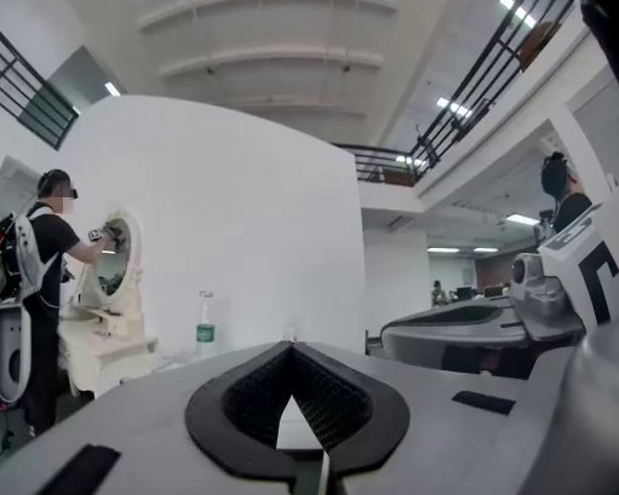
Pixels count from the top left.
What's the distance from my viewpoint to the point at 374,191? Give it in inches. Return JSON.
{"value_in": 101.8}
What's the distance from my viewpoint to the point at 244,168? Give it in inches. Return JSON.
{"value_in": 43.2}
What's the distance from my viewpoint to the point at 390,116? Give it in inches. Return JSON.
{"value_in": 143.1}
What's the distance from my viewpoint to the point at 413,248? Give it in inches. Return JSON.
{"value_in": 142.8}
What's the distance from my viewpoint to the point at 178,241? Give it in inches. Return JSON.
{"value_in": 36.8}
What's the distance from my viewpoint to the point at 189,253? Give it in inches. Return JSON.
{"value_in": 36.6}
